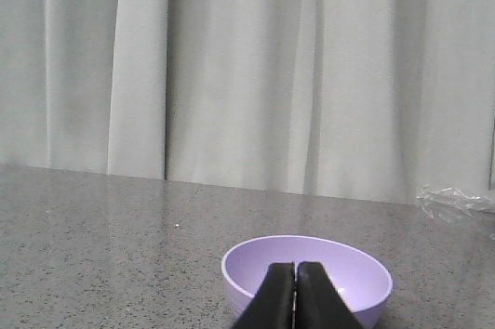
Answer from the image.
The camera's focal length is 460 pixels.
From the wrist camera, does the bowl at (363, 282) show up left or right of the gripper?
Right
